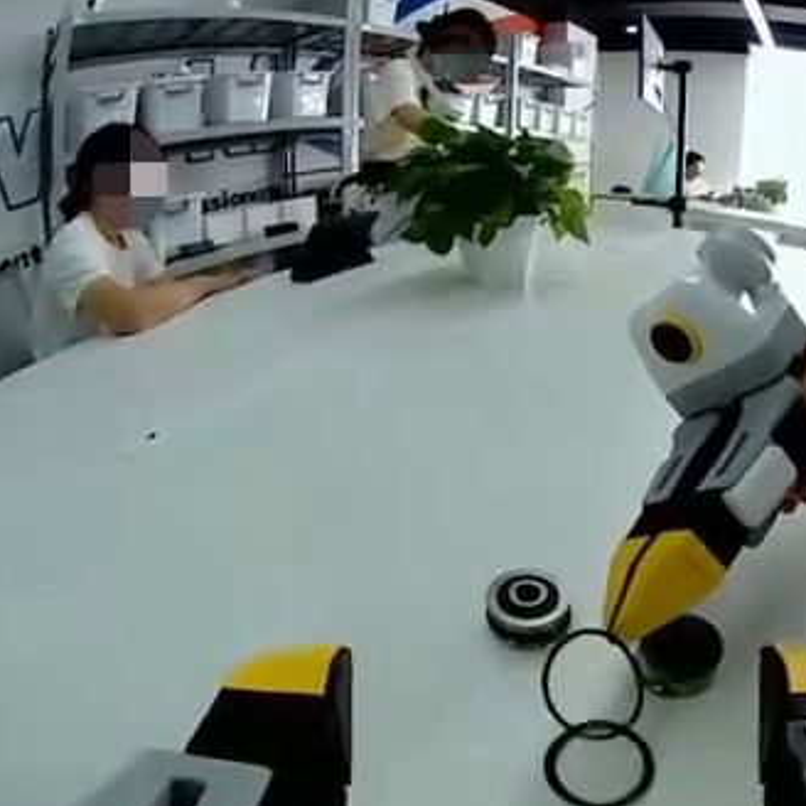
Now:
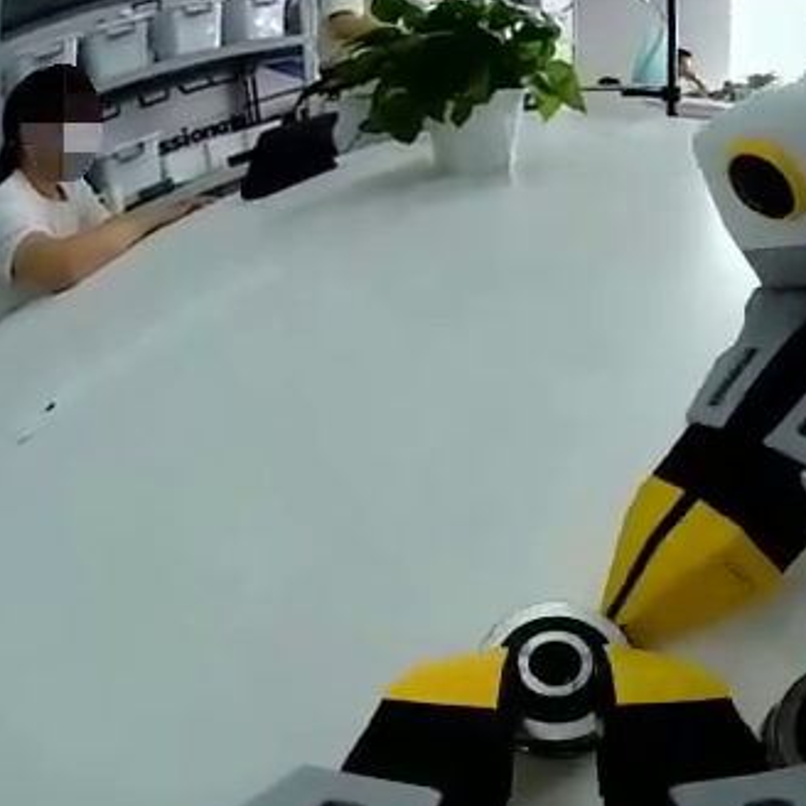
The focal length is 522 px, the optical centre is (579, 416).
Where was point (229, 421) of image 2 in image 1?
[318, 466]
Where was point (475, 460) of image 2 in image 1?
[490, 504]
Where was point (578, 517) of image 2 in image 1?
[550, 538]
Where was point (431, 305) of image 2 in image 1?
[461, 402]
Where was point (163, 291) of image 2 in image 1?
[235, 357]
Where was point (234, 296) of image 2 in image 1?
[303, 373]
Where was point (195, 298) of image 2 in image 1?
[268, 369]
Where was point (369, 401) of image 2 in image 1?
[421, 464]
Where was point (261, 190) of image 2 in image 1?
[309, 275]
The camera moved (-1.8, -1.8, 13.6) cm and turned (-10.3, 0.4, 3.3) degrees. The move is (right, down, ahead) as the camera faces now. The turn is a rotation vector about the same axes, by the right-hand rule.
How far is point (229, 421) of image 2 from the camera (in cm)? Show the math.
Match in image 1: (318, 466)
Lens distortion: too large to triangulate
Depth ≈ 23.5 cm
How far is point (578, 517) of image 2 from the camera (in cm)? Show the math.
Match in image 1: (550, 538)
Lens distortion: small
Corrected for the turn = (550, 538) rotated by (10.3, -0.4, -3.3) degrees = (551, 444)
Shift in y = 444 - 517 = -73 px
Pixels from centre = 444 - 416 = 28 px
Depth = (focal length × move down - pixels from centre × move ahead) / shift = (522 × (-1.8) - 28 × 13.6) / (-73) = (-939.6 - 380.8) / (-73) = -1320.4 / (-73) = 18.1 cm
